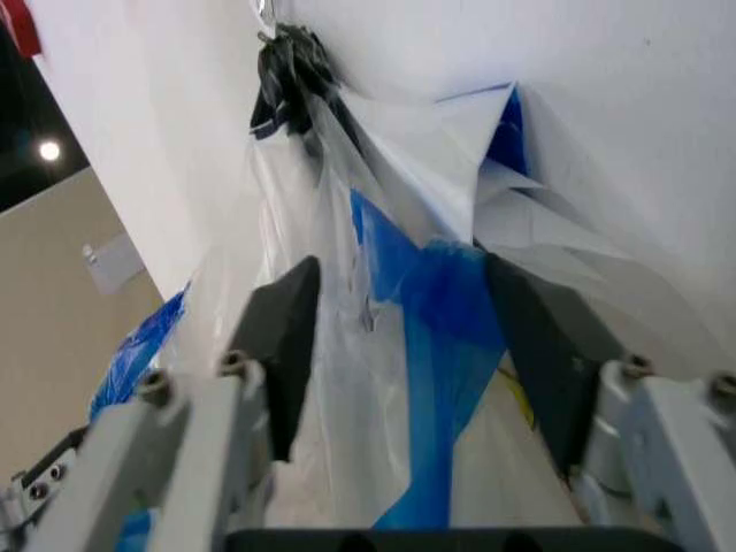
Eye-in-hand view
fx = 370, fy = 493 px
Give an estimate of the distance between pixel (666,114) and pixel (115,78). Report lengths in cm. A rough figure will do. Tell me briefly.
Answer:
Looks like 71 centimetres.
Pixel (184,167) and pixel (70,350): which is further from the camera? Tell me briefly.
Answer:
Pixel (70,350) is the more distant one.
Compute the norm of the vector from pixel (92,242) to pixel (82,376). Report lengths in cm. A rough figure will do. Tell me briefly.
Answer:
Roughly 58 centimetres in a straight line.
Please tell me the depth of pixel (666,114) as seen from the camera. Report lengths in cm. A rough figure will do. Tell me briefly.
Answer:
Close to 15 centimetres.
